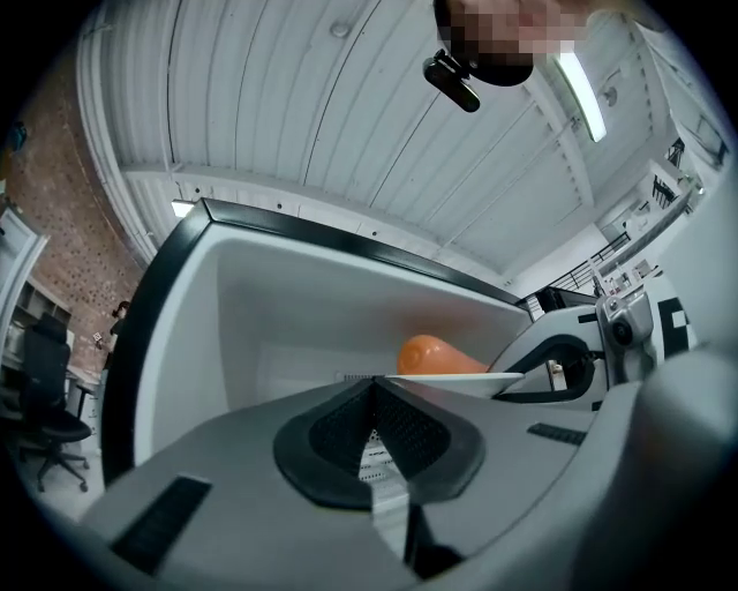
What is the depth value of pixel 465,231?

233.3 cm

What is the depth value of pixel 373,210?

198.1 cm

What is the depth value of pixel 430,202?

194.2 cm

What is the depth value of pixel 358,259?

12.5 cm

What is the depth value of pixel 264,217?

10.5 cm

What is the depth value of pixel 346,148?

137.9 cm

